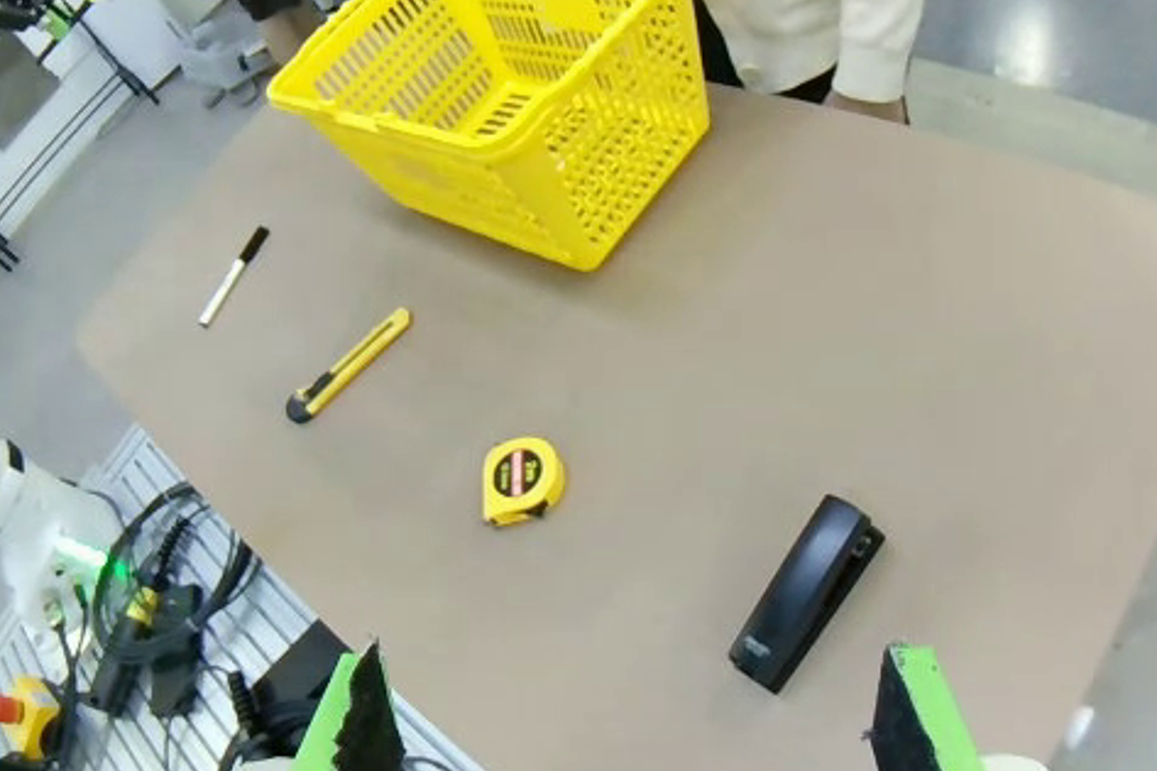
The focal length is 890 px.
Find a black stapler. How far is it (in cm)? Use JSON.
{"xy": [803, 593], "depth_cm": 48.8}
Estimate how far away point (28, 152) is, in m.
3.582
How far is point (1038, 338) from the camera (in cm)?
56.1
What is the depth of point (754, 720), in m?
0.501
